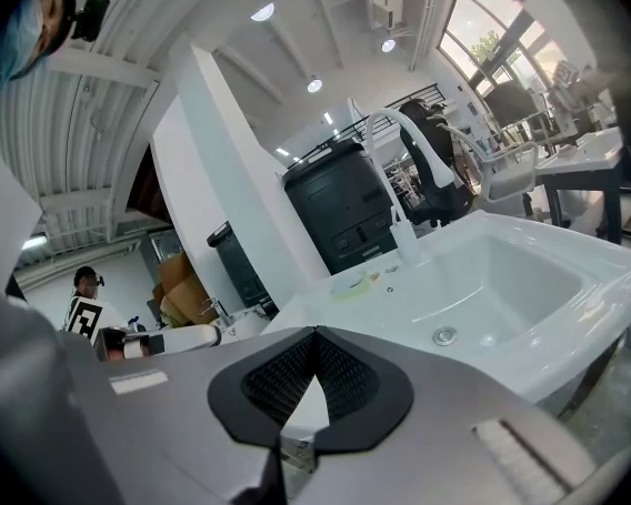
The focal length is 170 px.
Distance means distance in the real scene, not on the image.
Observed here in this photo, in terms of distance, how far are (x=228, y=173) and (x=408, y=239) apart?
2.326 ft

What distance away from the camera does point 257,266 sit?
0.70 metres

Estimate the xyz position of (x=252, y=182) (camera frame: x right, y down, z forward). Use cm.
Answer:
(-24.5, -27.1, 60.0)

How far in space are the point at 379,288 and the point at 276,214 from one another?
18.39 inches

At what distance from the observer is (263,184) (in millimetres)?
666

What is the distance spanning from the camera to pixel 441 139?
80.8cm

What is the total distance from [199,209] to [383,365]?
174.8 cm

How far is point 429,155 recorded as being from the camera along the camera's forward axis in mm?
185

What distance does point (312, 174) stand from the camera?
32.76 inches

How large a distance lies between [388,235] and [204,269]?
1417mm

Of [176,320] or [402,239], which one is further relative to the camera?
[176,320]

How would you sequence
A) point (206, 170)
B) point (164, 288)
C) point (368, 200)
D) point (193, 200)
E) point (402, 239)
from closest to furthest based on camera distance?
1. point (402, 239)
2. point (206, 170)
3. point (368, 200)
4. point (164, 288)
5. point (193, 200)

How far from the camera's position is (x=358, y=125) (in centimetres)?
426.4

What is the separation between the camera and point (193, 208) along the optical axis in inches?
51.58

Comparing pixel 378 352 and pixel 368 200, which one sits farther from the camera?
pixel 368 200

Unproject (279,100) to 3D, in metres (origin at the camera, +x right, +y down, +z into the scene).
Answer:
(-1.137, -4.671, 4.011)

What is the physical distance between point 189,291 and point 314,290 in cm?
134.8

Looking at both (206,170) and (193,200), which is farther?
(193,200)

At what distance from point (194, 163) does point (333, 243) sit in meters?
1.60

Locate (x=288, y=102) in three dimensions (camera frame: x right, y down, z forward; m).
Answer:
(-0.862, -4.608, 4.072)

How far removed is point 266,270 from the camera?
69.1 centimetres

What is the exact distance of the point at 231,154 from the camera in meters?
0.59

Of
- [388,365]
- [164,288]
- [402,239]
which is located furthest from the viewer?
[164,288]
